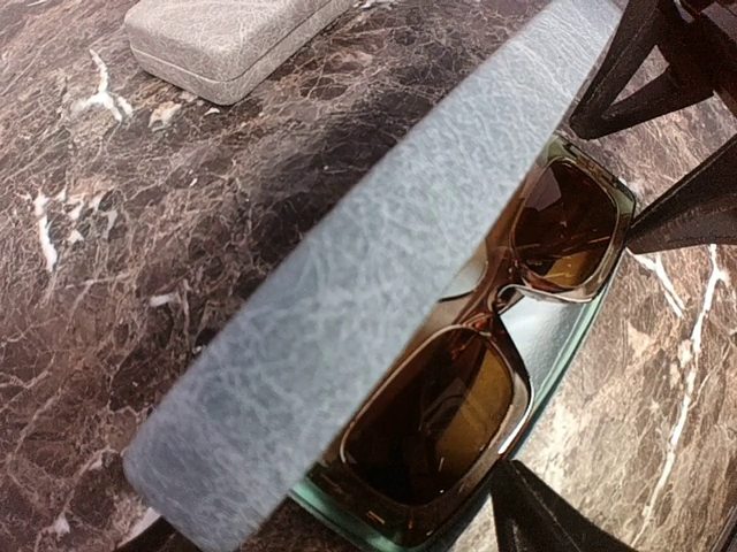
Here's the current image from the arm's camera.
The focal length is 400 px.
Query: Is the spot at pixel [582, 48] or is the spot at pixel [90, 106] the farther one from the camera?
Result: The spot at pixel [90, 106].
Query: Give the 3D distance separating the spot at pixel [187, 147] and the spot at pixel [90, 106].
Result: 0.065 metres.
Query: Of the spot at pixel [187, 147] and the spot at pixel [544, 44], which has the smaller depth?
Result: The spot at pixel [544, 44].
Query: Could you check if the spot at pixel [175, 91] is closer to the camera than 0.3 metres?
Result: Yes.
